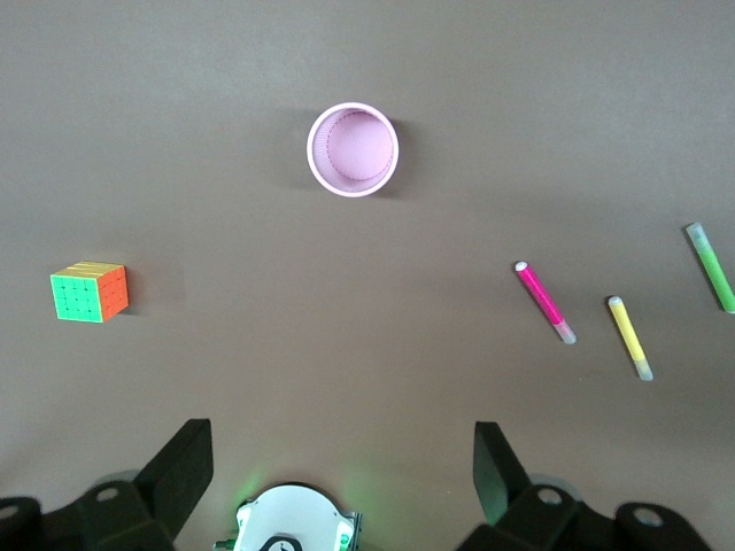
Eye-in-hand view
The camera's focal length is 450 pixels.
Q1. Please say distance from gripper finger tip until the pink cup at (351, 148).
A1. around 42.1 centimeters

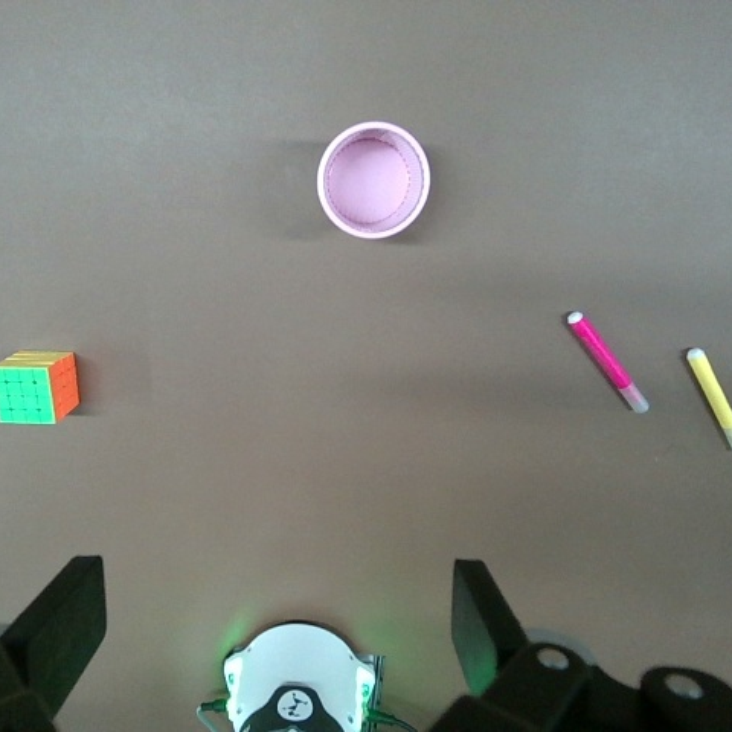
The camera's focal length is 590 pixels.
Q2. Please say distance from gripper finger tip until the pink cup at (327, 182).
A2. around 41.5 centimeters

